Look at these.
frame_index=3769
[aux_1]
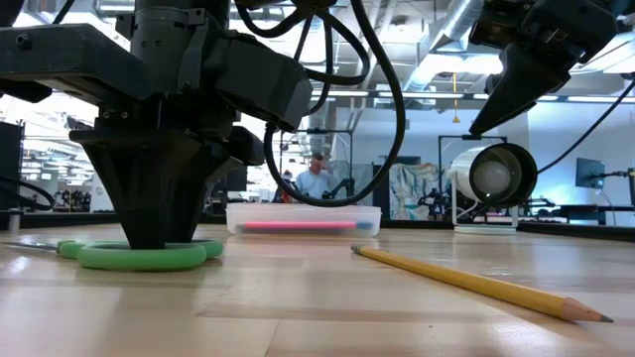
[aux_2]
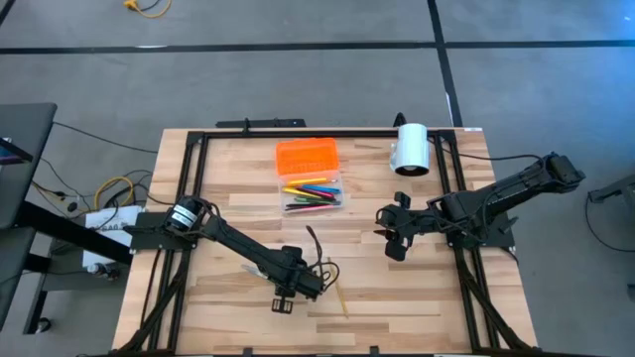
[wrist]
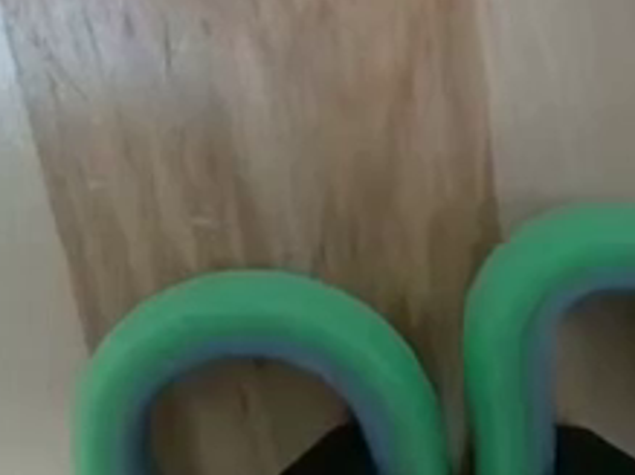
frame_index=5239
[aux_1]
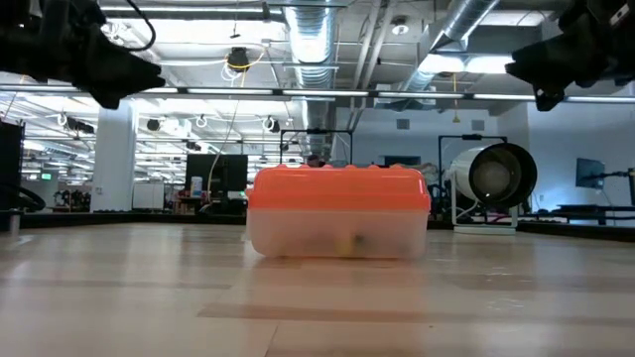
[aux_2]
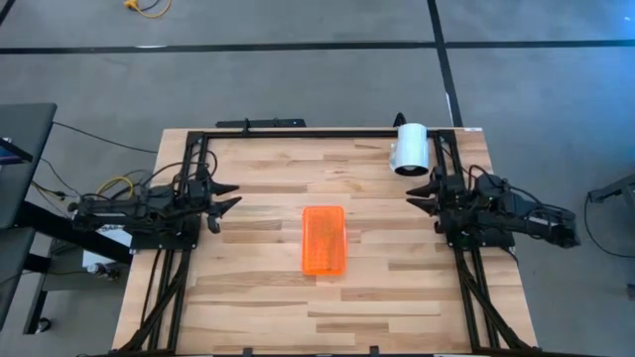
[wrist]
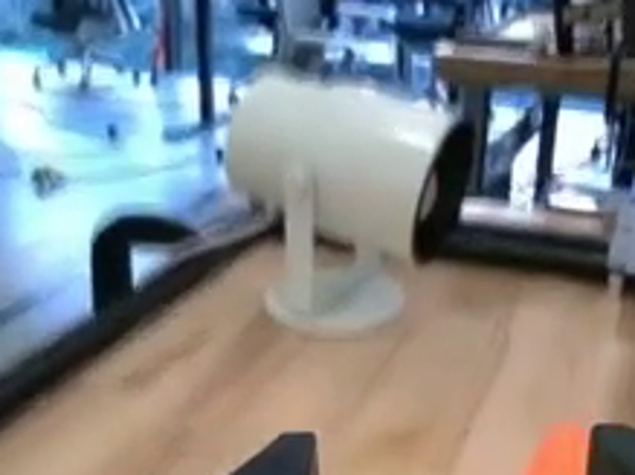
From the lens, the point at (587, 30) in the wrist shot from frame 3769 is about 7.7 cm away.
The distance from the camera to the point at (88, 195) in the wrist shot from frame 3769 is 8.5 cm.
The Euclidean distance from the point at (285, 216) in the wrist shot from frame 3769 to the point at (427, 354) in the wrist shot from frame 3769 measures 1.8 cm.
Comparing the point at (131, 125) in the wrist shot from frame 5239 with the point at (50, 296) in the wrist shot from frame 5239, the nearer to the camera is the point at (50, 296) in the wrist shot from frame 5239.
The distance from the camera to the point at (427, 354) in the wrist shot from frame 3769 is 8.3 cm.
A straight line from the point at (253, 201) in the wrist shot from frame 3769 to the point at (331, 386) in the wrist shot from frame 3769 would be 1.8 cm long.
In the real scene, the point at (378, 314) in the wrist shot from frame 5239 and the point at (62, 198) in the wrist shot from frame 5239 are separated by 351.0 cm, point to point.
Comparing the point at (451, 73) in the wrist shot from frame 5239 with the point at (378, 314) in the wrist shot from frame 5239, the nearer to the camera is the point at (378, 314) in the wrist shot from frame 5239.
